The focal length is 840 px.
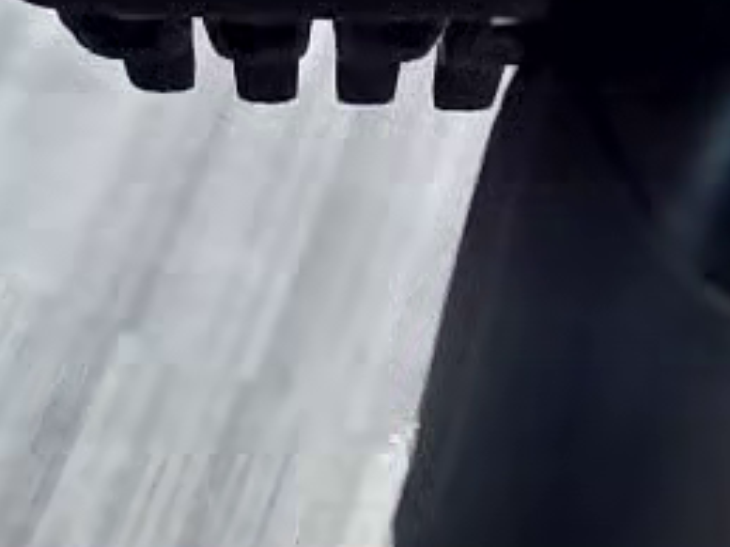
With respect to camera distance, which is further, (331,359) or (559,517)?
(331,359)

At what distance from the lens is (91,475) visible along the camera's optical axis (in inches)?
21.01

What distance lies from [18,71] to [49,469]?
26.0cm

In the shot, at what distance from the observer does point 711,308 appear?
4.9 cm

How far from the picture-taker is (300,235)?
1.986 feet

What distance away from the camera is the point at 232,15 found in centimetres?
6.0

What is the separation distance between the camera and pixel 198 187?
0.579 m

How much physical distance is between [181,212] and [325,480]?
0.210 m

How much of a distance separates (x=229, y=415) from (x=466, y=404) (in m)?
0.524

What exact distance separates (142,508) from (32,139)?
0.821ft

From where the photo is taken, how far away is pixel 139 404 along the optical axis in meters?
0.549

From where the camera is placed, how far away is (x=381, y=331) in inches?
24.61

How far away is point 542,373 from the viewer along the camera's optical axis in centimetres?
5.7

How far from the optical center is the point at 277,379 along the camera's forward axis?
587 mm

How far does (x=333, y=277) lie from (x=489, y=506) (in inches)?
21.73

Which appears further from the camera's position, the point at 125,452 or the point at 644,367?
the point at 125,452

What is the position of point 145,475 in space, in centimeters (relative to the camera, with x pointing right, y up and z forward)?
(-14.1, -12.7, 54.6)

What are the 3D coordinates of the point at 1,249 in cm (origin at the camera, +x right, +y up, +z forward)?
(-23.4, 1.6, 53.1)

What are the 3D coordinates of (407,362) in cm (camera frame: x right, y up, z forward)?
(3.1, -6.4, 63.2)

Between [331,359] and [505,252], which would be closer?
[505,252]

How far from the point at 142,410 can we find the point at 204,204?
0.470ft
